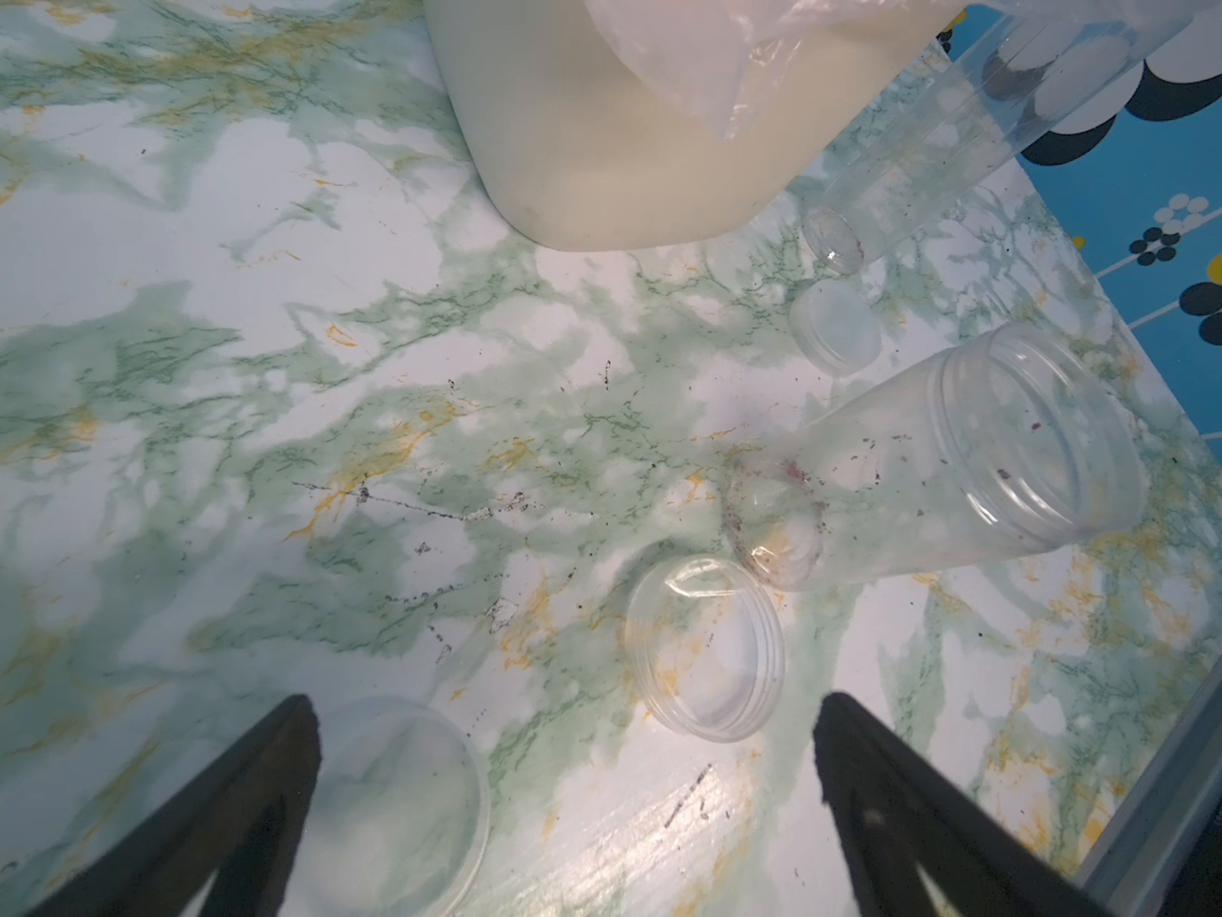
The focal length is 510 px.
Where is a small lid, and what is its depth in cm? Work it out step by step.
Pixel: (831, 319)
Endpoints: (811, 285), (858, 371)
Size in the image = sqrt((858 - 811)^2 + (371 - 285)^2) = 98 px
Real size: about 5.5 cm
Depth = focal length * real size / size in the image = 510 * 5.5 / 98 = 28.6 cm
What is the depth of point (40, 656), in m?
0.144
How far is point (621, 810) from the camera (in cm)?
18.5
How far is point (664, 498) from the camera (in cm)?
23.7
